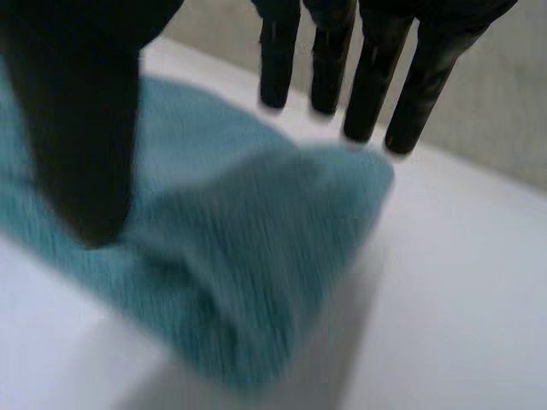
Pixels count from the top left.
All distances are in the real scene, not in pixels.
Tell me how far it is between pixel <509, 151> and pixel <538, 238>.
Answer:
17.4 cm
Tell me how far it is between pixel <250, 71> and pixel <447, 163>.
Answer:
42.9 cm
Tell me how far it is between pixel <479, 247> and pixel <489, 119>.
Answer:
26.1 cm
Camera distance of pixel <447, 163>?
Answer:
56.1 cm
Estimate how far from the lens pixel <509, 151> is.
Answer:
55.1 cm
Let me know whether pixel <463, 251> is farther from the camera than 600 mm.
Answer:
No
